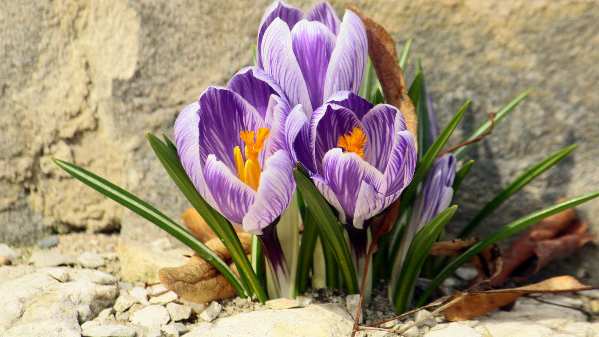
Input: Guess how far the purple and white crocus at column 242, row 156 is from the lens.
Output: about 26.9 centimetres
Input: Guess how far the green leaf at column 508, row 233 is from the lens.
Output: about 30.1 centimetres
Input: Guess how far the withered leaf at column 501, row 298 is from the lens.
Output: about 30.1 centimetres
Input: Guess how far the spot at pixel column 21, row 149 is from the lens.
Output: about 34.7 centimetres
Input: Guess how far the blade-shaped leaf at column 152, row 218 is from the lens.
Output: about 28.7 centimetres
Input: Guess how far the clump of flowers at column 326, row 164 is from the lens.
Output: about 24.9 centimetres
